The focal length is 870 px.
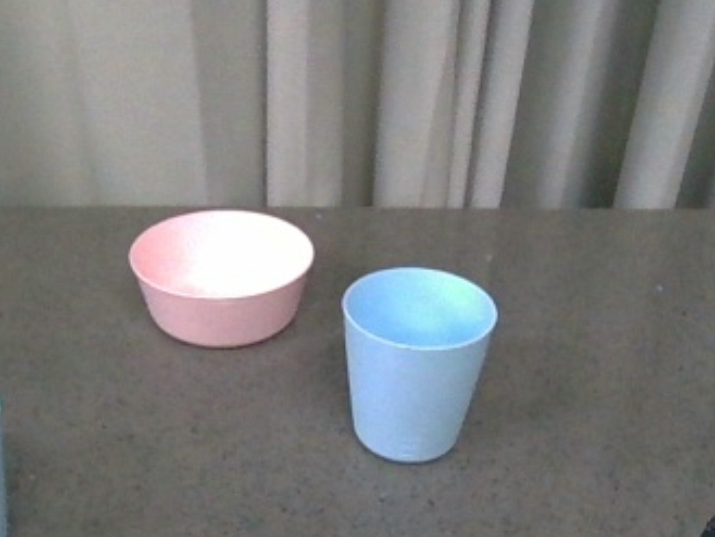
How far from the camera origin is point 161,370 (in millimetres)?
523

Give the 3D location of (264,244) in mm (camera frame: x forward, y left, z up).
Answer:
(618, 67, 16)

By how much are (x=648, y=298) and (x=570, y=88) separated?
7.71 inches

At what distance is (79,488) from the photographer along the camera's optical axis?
0.426 metres

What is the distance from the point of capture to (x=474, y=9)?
0.671 meters

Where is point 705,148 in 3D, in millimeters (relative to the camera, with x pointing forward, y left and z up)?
(784, -294, 100)

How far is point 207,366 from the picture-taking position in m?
0.531

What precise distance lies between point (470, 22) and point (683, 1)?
0.164 meters

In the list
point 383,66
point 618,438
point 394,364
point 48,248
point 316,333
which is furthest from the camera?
point 383,66

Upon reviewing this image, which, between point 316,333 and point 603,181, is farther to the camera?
point 603,181

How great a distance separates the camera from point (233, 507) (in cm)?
42.2

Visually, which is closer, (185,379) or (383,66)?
(185,379)

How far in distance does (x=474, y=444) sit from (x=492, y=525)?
2.47 inches

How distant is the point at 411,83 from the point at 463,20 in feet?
0.197

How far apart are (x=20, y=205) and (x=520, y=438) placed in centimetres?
48.6

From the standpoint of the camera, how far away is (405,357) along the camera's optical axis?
41.6cm

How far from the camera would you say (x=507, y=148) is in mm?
739

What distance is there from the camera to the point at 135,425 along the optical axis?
1.556 feet

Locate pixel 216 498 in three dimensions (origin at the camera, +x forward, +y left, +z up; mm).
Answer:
(427, 72, -117)

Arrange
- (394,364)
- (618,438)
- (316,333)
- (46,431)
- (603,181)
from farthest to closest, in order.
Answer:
(603,181) → (316,333) → (618,438) → (46,431) → (394,364)

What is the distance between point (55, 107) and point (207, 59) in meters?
0.139

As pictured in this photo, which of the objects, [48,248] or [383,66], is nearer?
[48,248]

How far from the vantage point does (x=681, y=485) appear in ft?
1.518
